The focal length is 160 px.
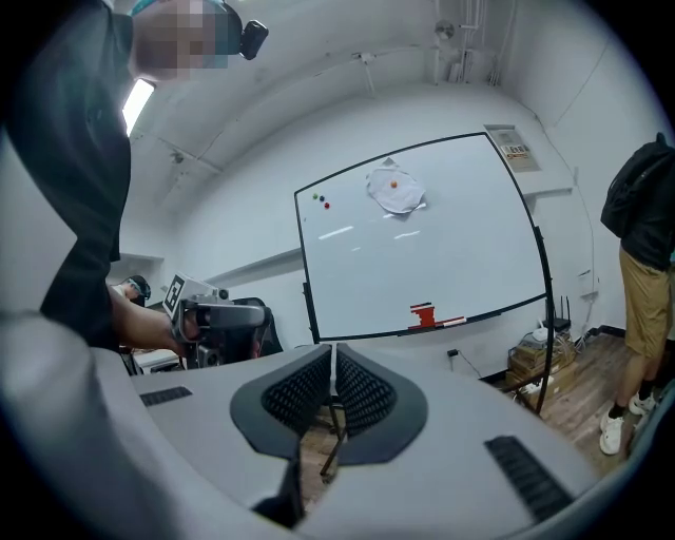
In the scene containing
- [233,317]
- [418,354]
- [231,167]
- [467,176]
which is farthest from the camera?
[231,167]

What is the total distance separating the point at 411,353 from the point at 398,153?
133.0 cm

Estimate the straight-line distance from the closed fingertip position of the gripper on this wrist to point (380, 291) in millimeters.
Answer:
630

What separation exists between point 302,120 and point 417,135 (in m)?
1.303

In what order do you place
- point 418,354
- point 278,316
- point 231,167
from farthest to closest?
1. point 231,167
2. point 278,316
3. point 418,354

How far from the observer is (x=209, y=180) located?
1.882 m

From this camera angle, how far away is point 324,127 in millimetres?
1348

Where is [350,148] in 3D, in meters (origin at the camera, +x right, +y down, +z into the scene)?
(0.121, -1.085, 1.244)

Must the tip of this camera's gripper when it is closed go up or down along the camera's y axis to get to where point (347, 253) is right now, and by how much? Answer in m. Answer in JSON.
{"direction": "up", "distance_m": 0.121}

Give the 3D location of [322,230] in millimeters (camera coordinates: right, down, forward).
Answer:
(-80, -198, 828)

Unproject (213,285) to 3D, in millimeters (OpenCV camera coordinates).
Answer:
(-1663, 238, 1821)

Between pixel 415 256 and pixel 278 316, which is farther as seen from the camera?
pixel 278 316

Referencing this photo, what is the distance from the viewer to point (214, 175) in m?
1.838

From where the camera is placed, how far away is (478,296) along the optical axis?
1.766ft

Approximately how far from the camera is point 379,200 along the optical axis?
72.2 cm

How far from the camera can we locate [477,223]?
1.808 feet

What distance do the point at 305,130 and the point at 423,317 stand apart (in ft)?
6.710

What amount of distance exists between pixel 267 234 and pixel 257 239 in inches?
5.14

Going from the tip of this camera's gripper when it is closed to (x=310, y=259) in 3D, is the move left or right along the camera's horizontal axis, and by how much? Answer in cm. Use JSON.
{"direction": "left", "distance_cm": 13.6}

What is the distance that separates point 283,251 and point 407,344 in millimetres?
1283

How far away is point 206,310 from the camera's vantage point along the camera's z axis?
173 mm

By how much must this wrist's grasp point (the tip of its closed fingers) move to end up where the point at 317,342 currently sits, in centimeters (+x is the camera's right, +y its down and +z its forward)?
(-9.6, 34.6, 69.5)

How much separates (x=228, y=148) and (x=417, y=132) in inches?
85.55

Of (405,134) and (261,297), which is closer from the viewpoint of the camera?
(405,134)

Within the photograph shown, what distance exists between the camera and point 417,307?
63.7 cm

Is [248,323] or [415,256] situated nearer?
[248,323]

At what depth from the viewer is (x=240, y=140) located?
1489 millimetres
